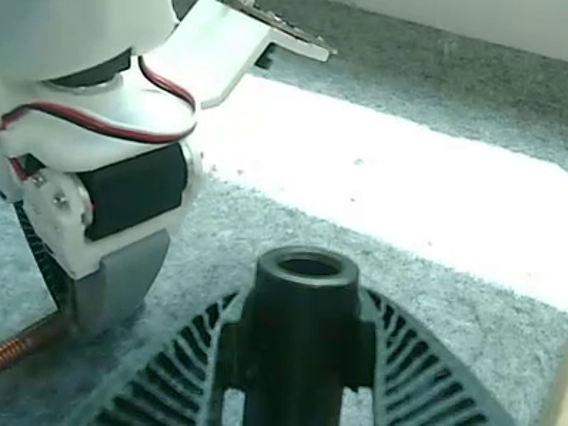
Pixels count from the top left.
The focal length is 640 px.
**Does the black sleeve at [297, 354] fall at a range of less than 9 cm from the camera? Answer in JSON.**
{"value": false}

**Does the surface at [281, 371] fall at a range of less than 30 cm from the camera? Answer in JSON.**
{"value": true}

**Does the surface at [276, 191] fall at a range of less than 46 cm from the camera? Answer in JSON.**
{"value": true}

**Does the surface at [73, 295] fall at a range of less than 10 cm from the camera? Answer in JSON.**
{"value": false}

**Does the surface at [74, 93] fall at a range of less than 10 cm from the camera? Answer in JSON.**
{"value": false}

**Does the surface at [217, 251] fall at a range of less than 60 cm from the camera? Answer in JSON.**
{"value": true}

